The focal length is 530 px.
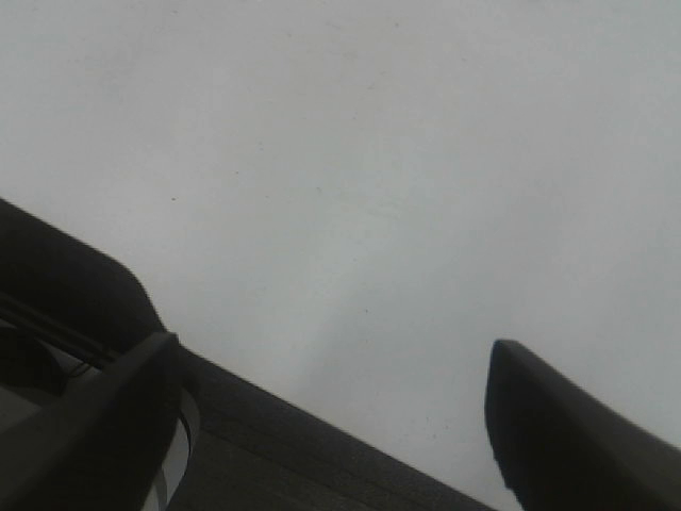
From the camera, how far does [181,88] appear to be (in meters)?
0.308

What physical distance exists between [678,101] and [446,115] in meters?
0.159

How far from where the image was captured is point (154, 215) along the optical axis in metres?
0.302

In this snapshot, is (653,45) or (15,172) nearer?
(15,172)

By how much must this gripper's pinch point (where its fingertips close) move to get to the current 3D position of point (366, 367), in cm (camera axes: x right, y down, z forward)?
(1.4, 4.4, 18.2)

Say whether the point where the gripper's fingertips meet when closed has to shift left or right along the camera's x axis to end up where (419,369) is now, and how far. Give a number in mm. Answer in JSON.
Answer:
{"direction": "right", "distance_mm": 45}

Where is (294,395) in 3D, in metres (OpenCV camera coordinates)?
(-0.026, 0.089, 0.297)

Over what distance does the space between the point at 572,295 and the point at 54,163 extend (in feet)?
1.022

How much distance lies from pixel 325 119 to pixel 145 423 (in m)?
0.246

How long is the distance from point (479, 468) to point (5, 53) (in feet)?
1.171

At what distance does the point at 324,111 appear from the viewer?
1.042ft

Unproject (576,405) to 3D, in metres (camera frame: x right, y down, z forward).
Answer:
(0.041, 0.030, 0.093)

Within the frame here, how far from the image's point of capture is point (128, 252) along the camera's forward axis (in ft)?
0.980

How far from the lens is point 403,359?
12.03 inches

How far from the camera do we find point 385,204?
1.037 ft

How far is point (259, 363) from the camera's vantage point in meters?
0.297

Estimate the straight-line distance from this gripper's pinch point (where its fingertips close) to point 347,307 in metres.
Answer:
0.186

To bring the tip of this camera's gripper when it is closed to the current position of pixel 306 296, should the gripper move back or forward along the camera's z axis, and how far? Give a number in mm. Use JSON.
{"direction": "forward", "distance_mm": 183}

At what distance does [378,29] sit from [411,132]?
0.067m

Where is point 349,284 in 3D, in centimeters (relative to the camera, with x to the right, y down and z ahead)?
(0.5, 2.9, 30.7)

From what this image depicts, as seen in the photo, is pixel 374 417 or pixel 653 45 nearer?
pixel 374 417

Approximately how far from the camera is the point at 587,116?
341mm

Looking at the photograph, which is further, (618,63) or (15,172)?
(618,63)

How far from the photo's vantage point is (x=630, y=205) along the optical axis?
33.9 cm

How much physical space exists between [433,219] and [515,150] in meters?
0.069
